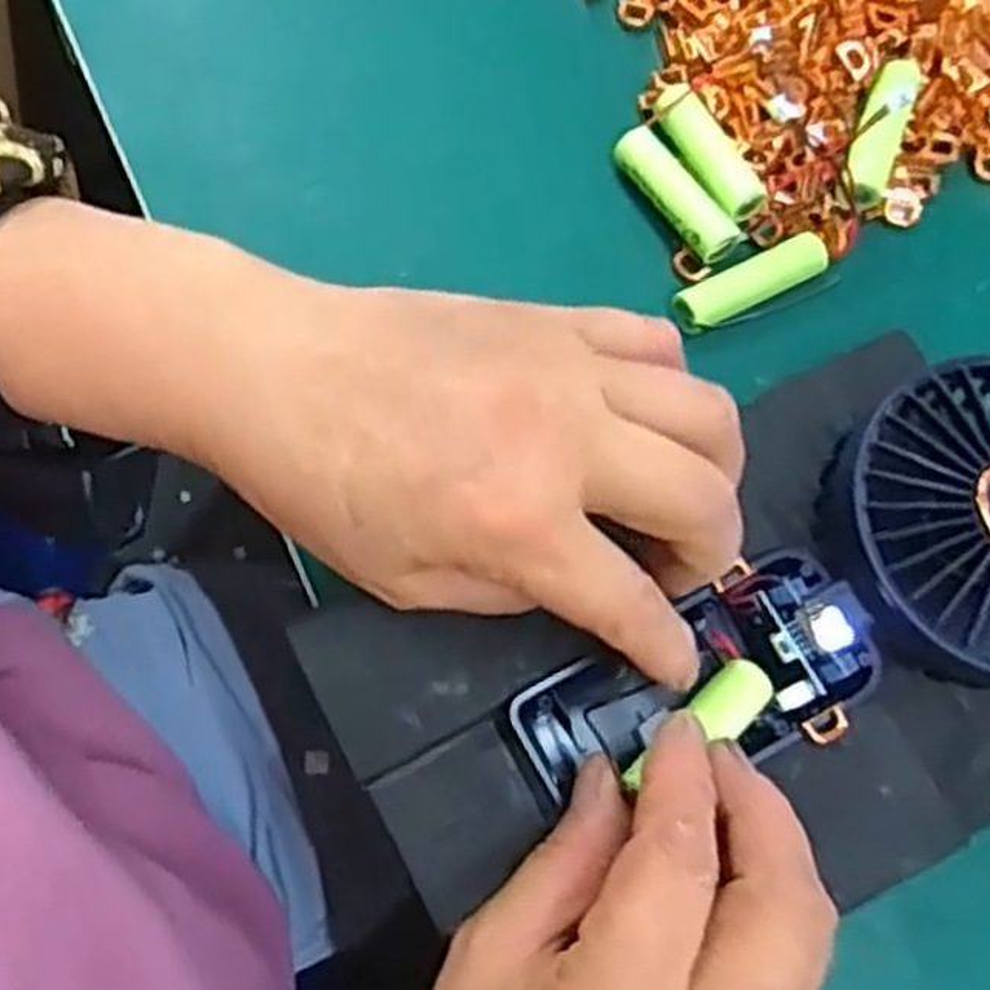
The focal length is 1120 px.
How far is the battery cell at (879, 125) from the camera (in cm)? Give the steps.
Endpoints: (908, 59), (860, 210)
Actual size ≈ 5.2 cm
Apparent size = √((908 − 860)² + (210 − 59)²) = 158 px
Distance = focal length × actual size ÷ apparent size = 1120 × 5.2 ÷ 158 = 36.9 cm
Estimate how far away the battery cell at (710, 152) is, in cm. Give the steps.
Endpoints: (662, 92), (755, 211)
Actual size ≈ 4.9 cm
Apparent size = √((755 − 662)² + (211 − 92)²) = 151 px
Distance = focal length × actual size ÷ apparent size = 1120 × 4.9 ÷ 151 = 36.3 cm
